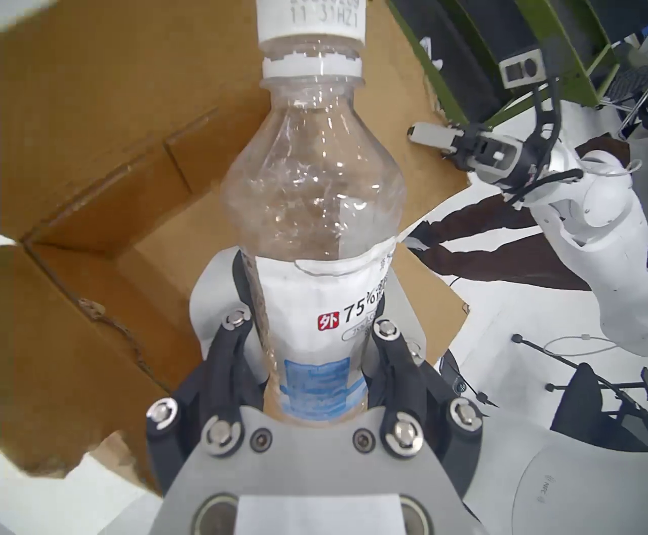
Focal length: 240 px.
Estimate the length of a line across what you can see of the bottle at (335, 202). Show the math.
Actual size ≈ 5.4 cm
Edges: (234, 224), (404, 188)
Size in pixels = √((404 − 234)² + (224 − 188)²) = 174 px
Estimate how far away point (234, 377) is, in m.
0.072
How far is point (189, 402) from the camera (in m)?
0.068
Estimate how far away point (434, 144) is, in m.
0.256
